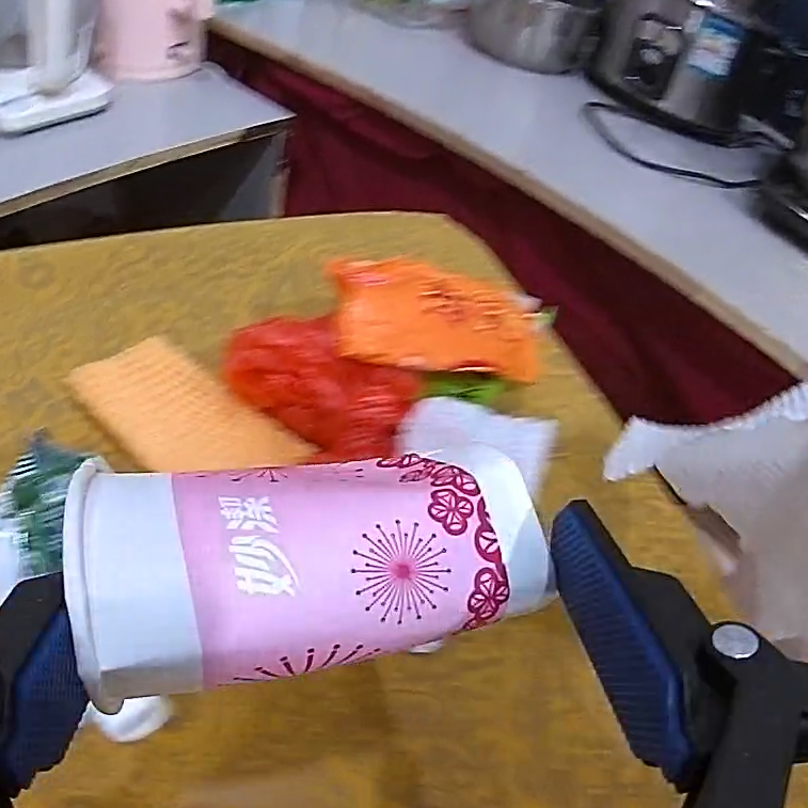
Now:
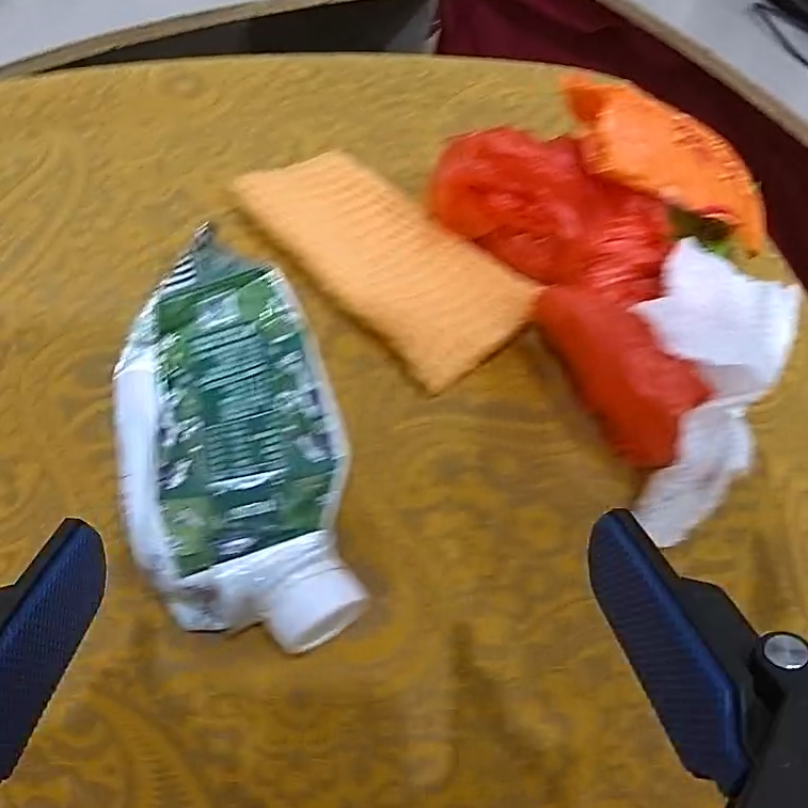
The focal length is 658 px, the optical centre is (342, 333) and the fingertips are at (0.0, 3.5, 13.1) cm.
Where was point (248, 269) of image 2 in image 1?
[74, 458]
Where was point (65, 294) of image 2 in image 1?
out of view
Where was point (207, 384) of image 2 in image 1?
[53, 547]
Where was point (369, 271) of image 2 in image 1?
[176, 447]
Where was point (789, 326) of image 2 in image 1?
[538, 456]
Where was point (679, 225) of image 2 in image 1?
[431, 383]
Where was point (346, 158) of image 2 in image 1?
[164, 341]
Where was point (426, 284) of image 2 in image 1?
[220, 454]
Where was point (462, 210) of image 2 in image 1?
[248, 389]
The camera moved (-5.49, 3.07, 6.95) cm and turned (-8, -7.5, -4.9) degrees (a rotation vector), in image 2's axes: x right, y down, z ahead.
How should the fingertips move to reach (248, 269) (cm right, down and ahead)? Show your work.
Same point in image 1: (74, 458)
Lens distortion: too large to triangulate
Estimated depth ≈ 23.2 cm
Right of the camera = (x - centre x) × depth / focal length = (248 - 342) × 23.2 / 658 = -3.3 cm
Down from the camera = (y - centre y) × depth / focal length = (269 - 333) × 23.2 / 658 = -2.3 cm
From the fingertips = (right, down, depth) - fingertips = (-3.3, -2.3, 23.2) - (0.0, 3.5, 13.1) = (-3.3, -5.8, 10.1) cm
Would closing now pinch that exact spot? no
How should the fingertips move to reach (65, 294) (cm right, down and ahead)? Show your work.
Same point in image 1: out of view, so can't triangulate
Estimated depth ≈ 26.1 cm
Right of the camera ≈ -11.7 cm
Down from the camera ≈ -1.7 cm
From the fingertips = (right, down, depth) - fingertips = (-11.7, -1.7, 26.1) - (0.0, 3.5, 13.1) = (-11.7, -5.2, 13.0) cm
Would closing now pinch that exact spot? no
